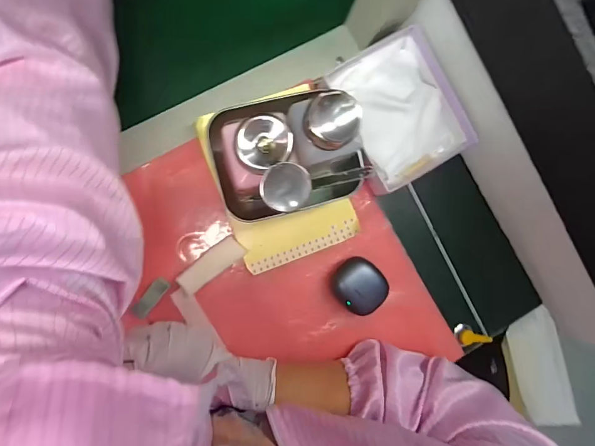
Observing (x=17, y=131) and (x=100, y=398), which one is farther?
(x=17, y=131)

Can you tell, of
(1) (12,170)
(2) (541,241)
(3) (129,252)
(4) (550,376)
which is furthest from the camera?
(4) (550,376)

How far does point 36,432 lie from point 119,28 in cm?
36.7

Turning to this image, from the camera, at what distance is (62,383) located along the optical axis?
0.133 metres

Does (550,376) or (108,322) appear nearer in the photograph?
(108,322)

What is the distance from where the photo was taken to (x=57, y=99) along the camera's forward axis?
0.210 metres

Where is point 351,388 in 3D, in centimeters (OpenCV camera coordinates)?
(5.0, 15.3, 33.4)

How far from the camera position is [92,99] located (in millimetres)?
229

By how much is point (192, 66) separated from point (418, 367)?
1.327 feet

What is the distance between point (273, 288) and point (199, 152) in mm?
155

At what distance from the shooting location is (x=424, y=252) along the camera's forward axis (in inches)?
16.68

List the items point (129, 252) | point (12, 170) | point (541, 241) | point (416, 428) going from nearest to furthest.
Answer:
point (12, 170) < point (129, 252) < point (416, 428) < point (541, 241)

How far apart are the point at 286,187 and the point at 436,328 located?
260mm

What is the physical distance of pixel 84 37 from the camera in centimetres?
24.5

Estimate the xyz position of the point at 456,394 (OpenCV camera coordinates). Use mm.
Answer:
(137, 147, 313)

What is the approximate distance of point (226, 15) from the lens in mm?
419

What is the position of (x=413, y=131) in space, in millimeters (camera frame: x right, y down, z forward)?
(118, -93, 369)

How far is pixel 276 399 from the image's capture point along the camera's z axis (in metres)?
0.322

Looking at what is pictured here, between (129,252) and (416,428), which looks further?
(416,428)

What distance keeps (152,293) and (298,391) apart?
0.163m

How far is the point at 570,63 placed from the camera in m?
0.256

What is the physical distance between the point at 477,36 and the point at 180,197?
0.998ft

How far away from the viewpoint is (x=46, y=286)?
6.69 inches
